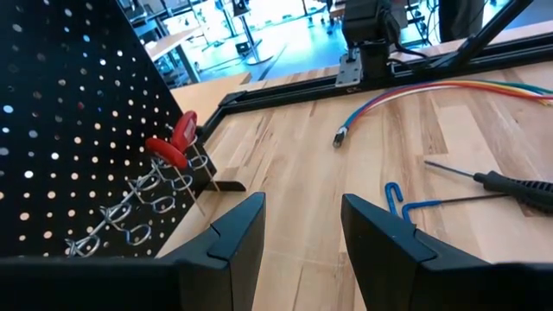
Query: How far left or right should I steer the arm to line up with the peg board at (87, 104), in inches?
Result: From here, 8.3 inches to the left.
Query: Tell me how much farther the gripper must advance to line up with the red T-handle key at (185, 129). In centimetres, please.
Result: Around 24.2 centimetres to go.
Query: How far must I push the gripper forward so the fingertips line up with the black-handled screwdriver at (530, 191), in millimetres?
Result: 147 millimetres or so.
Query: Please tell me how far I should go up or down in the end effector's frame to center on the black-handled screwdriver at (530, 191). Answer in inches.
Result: Move 2.6 inches down.
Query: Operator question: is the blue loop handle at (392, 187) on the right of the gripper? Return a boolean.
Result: True
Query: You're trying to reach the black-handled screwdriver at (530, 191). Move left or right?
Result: Looks like right.
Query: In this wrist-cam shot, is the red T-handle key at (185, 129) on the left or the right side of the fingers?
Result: Left!
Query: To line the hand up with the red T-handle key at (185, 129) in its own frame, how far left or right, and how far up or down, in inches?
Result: Aligning the claw with the red T-handle key at (185, 129) in the gripper frame takes 5.0 inches to the left and 1.2 inches down.
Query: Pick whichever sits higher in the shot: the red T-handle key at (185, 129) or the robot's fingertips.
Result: In the shot, the red T-handle key at (185, 129) appears higher than the robot's fingertips.
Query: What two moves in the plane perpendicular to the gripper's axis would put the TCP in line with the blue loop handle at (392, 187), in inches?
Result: It's 5.3 inches to the right and 4.0 inches down.
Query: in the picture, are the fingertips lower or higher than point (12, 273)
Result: In the picture, the fingertips appear higher than point (12, 273).
